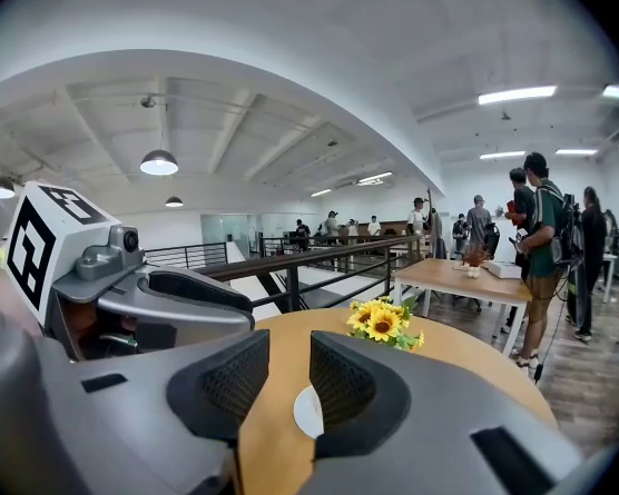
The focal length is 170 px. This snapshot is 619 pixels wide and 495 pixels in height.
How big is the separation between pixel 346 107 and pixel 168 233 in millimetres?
6057

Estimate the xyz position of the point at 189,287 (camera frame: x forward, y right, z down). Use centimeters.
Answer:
(12.4, -10.4, 3.5)

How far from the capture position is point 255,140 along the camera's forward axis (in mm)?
3810

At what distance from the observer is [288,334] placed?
575 mm

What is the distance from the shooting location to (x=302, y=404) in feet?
0.92

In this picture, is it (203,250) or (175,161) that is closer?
(175,161)

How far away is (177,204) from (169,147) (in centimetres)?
161.8

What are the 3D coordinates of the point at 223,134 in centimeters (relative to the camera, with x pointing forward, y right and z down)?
(331.7, -201.3, -276.9)

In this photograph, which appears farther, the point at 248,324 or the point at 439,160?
the point at 439,160

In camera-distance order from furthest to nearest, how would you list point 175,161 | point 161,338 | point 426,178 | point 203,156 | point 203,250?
1. point 203,250
2. point 203,156
3. point 426,178
4. point 175,161
5. point 161,338

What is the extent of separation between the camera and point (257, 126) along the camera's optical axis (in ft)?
10.61

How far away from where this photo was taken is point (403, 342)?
0.34 m

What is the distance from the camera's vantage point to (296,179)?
6329mm

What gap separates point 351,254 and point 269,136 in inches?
154.04

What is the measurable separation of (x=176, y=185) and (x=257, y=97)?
419.6cm

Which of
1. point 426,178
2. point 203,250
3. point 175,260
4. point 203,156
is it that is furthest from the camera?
point 203,250

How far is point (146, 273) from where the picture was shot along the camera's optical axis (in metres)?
0.10

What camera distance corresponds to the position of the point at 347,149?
14.101 ft

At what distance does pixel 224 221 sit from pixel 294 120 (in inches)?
169.25

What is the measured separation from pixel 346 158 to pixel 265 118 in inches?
108.40

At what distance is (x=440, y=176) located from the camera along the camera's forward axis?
13.519 feet

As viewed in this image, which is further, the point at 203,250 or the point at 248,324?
the point at 203,250

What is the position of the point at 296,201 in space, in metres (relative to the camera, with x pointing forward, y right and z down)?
(6.543, -0.492, -1.814)
